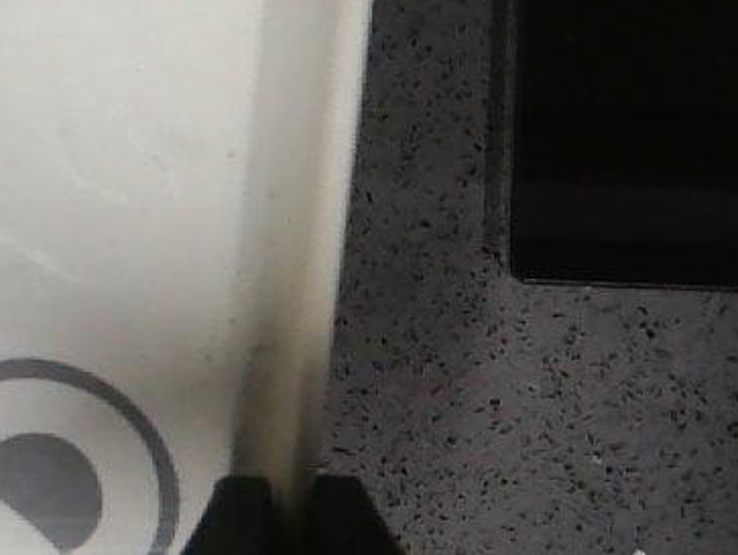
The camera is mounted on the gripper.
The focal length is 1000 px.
Camera distance of the spot at column 584, row 173? Use cm. Just the number.
25.5
Assess if the spot at column 649, row 3 is at a larger distance from the camera than the spot at column 102, row 295. Answer yes or no.
Yes.
Determine whether the spot at column 305, row 543 or the spot at column 118, row 190 is closer to the camera.
spot at column 305, row 543
Which one is farther, camera-wise: the spot at column 352, row 401 or the spot at column 35, row 88?
spot at column 352, row 401
What's the length of the vector from the spot at column 118, row 190 to the spot at column 102, row 295? Use cm. Just the number.
1.5
